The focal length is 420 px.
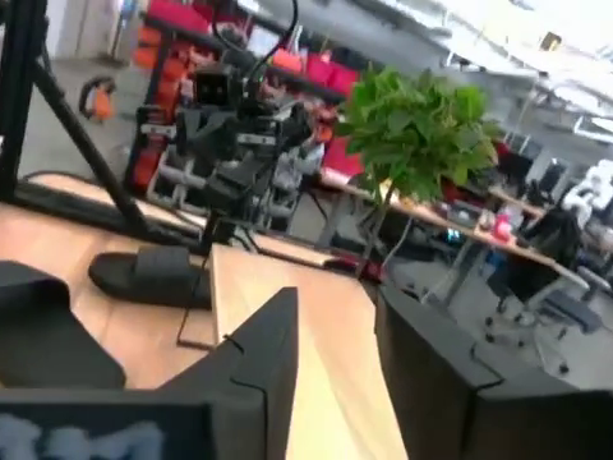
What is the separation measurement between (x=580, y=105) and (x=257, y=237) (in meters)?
4.711

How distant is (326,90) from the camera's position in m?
2.121

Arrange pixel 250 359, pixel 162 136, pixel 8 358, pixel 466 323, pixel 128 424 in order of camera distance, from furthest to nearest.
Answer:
1. pixel 466 323
2. pixel 162 136
3. pixel 8 358
4. pixel 250 359
5. pixel 128 424

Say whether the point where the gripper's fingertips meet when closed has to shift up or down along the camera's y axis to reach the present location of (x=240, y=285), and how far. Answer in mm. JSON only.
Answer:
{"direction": "down", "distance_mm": 35}

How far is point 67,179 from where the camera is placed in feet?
2.443

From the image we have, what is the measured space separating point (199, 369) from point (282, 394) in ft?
0.059

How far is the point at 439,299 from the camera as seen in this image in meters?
2.991

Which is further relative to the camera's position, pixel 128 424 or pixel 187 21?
pixel 187 21

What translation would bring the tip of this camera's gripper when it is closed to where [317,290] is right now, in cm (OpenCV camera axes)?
(0.4, 4.9, 35.4)

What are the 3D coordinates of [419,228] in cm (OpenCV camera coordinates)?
(79.1, -1.3, 292.9)

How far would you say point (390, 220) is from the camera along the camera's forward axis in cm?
279.3

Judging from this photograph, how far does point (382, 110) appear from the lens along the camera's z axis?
531 millimetres

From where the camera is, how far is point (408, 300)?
93 mm

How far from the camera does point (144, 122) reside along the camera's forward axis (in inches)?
20.43

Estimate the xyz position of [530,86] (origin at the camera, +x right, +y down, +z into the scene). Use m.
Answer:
(2.410, -1.548, 4.489)

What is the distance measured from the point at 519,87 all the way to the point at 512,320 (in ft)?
9.076

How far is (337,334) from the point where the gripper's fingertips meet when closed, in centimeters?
29.9

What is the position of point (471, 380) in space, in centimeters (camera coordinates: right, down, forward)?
(2.4, 2.2, 6.0)

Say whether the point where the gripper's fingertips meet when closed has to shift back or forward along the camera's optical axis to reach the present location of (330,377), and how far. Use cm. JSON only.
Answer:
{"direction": "forward", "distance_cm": 21.9}

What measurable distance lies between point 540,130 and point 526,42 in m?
0.943

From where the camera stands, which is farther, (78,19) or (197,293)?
(78,19)

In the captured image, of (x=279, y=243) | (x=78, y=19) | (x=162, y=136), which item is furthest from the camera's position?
(x=78, y=19)

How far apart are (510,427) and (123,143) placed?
2.736m

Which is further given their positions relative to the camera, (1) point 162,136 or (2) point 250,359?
(1) point 162,136

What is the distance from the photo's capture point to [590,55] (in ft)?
13.285

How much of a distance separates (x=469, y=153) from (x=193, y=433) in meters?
0.570

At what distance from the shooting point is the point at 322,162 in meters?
2.333
